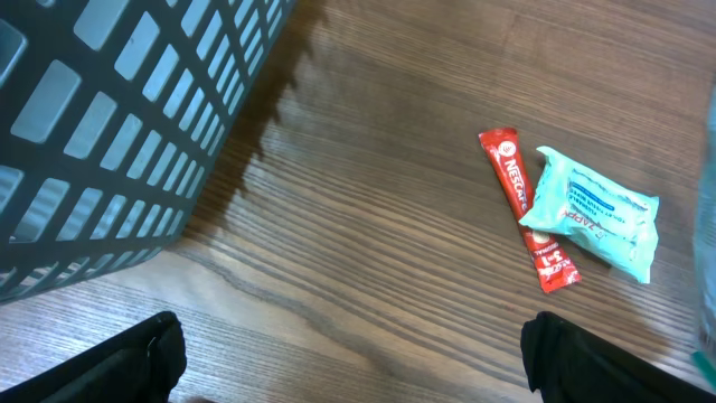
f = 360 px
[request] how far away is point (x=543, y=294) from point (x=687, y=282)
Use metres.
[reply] 0.141
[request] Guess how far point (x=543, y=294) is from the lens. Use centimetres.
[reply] 32.5
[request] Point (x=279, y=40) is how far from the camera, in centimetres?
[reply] 34.4
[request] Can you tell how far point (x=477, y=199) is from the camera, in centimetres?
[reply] 33.4
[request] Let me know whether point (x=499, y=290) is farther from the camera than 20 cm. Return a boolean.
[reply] true
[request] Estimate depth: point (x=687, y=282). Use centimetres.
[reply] 33.5
